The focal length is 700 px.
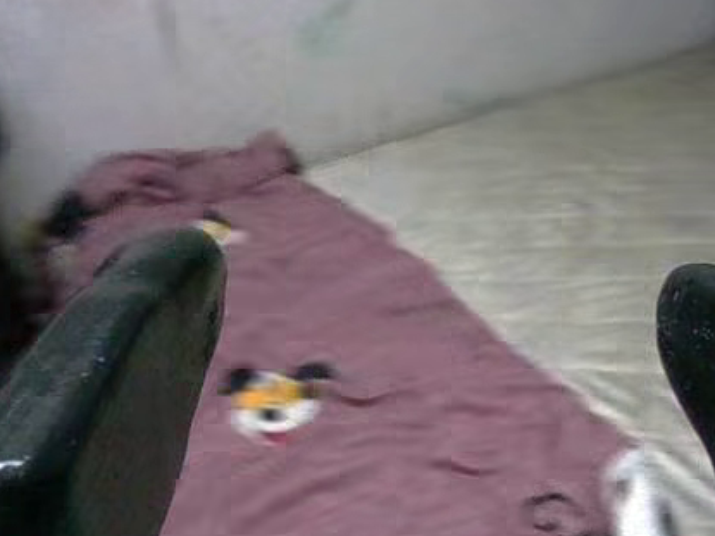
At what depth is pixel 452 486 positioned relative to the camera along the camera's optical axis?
1.946 ft

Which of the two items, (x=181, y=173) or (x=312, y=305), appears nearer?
(x=312, y=305)

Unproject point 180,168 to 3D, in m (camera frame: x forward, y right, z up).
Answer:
(1.275, -0.319, 0.182)

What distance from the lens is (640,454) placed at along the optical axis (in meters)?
0.537

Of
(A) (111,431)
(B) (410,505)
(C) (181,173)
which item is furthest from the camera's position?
(C) (181,173)

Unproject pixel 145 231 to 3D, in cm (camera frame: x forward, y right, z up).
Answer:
(112.2, -33.3, 5.8)

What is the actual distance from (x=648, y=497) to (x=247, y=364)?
1.492 ft

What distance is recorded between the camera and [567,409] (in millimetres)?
634

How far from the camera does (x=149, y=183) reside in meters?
1.237

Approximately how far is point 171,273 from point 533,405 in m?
0.604

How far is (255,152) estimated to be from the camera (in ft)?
4.226

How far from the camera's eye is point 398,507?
1.917ft

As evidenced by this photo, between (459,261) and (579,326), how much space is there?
22.9 centimetres

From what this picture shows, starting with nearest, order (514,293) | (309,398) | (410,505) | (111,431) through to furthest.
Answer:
(111,431) → (410,505) → (309,398) → (514,293)

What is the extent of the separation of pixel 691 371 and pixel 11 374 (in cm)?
8.2

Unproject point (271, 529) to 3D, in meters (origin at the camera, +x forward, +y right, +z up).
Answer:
(0.592, -0.070, -0.215)

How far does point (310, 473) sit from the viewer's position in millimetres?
639

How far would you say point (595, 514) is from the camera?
0.517m

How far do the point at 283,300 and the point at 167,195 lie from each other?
42.7 cm

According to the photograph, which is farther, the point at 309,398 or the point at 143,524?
the point at 309,398

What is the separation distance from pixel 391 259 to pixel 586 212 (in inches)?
12.49

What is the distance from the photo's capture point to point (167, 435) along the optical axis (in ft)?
0.276
